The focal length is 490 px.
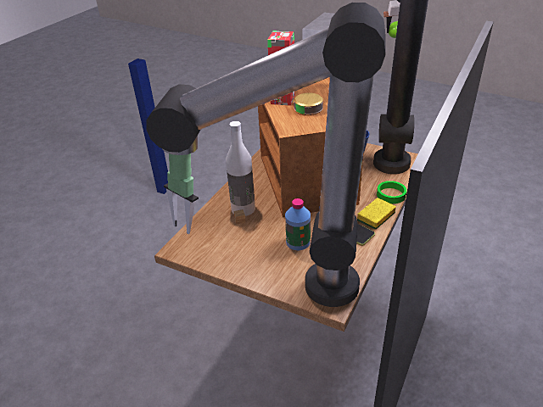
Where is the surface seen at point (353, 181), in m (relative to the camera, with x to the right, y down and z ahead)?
(0.171, -0.047, 1.029)

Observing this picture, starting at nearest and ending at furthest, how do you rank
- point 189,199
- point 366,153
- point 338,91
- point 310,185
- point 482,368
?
point 338,91
point 189,199
point 310,185
point 366,153
point 482,368

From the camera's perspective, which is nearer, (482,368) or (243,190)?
(243,190)

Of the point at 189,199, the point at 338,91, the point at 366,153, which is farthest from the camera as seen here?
the point at 366,153

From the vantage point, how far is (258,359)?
2073mm

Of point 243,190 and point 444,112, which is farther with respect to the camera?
point 243,190

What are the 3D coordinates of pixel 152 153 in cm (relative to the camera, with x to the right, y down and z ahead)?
(-69.3, -29.4, 286.7)

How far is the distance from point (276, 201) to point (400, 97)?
50.1cm

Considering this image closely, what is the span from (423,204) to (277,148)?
659mm

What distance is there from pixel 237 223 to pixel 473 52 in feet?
2.62

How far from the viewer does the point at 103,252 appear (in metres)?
2.64

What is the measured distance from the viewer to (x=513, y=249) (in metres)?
2.53

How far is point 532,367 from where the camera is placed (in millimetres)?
1988

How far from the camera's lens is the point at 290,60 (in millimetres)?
899

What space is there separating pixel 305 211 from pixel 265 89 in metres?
0.48

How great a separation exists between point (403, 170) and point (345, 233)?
642 millimetres

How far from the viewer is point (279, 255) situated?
4.521ft

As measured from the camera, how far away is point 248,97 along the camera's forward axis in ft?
3.13

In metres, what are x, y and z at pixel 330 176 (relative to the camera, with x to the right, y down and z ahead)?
(0.123, -0.056, 1.027)

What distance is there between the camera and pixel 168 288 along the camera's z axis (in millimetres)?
2413

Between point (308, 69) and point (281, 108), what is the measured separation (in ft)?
1.94

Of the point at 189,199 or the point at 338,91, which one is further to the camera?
the point at 189,199

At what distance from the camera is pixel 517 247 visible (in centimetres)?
254.1
